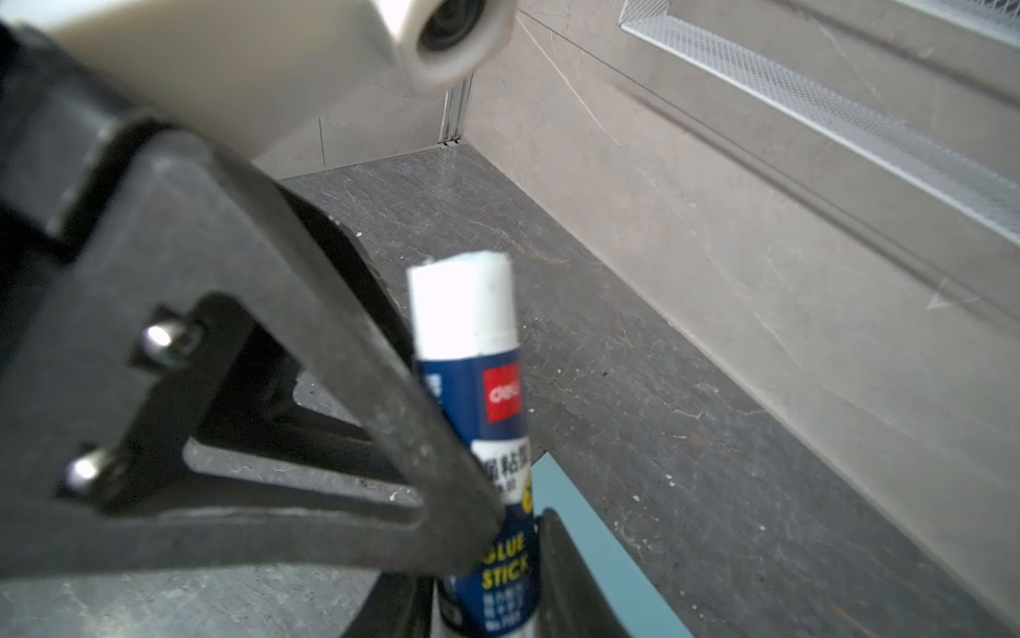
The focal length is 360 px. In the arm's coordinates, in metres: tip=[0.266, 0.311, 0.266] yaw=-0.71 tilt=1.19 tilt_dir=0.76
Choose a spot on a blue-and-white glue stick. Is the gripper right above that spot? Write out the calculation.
Blue-and-white glue stick: at (462, 288)
Spot straight below the gripper: (483, 523)
Error right in the picture ≈ -0.018 m
Error up in the picture ≈ 0.027 m
Picture right, in the arm's axes = (cos(yaw), sin(yaw)) = (cos(-0.71), sin(-0.71)) = (0.758, -0.652)
Picture up, in the arm's axes = (-sin(yaw), cos(yaw)) = (0.652, 0.758)
Move = error right · picture right + error up · picture up = -0.018 · (0.758, -0.652) + 0.027 · (0.652, 0.758) = (0.004, 0.032) m
Goal = tip + move = (0.266, 0.311) + (0.004, 0.032) = (0.270, 0.343) m
Length of the move = √(0.004² + 0.032²) = 0.032 m
Lined up (within 0.02 m)? 0.032 ≥ 0.02, so no
